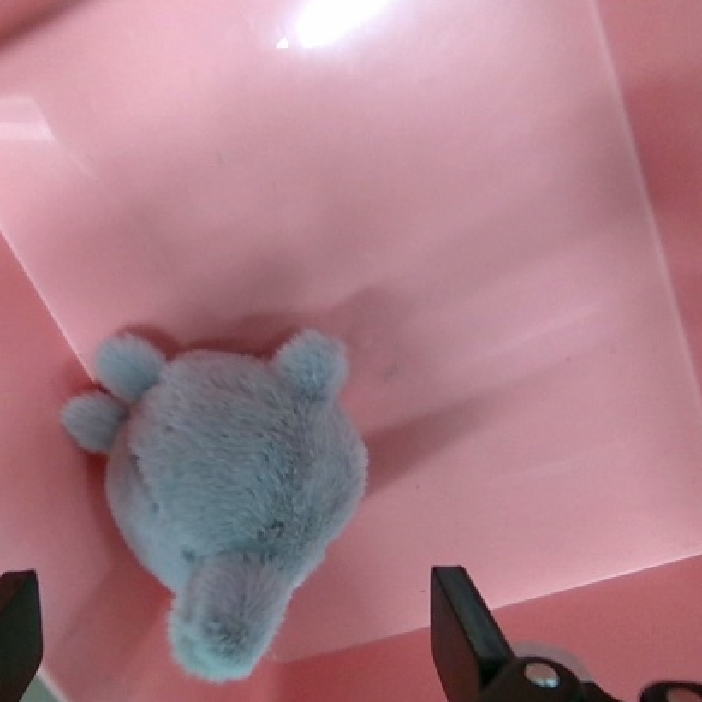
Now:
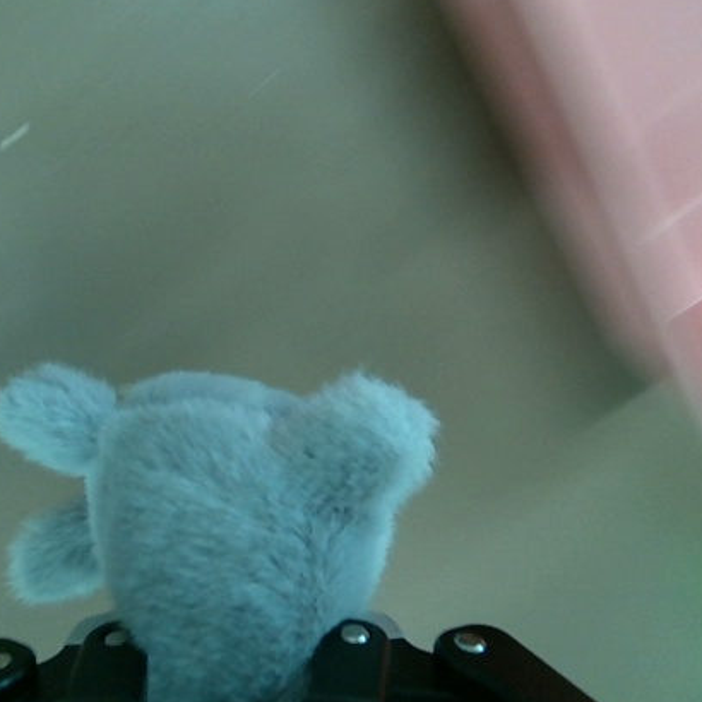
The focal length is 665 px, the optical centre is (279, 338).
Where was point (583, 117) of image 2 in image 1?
hidden
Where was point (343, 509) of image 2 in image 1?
moved
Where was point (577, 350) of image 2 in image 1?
hidden
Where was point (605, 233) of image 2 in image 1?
hidden
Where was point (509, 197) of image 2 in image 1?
hidden
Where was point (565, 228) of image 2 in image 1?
hidden
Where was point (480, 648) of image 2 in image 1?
on the gripper
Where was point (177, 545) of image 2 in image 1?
moved
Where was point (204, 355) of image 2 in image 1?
out of view
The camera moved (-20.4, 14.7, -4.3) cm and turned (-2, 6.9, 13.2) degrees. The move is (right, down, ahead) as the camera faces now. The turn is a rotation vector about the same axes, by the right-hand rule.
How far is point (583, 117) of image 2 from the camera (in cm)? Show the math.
In image 1: hidden, so can't triangulate
Estimated depth ≈ 31.3 cm
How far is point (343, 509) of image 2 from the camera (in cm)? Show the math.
In image 1: it moved, so can't triangulate
Estimated depth ≈ 11.7 cm
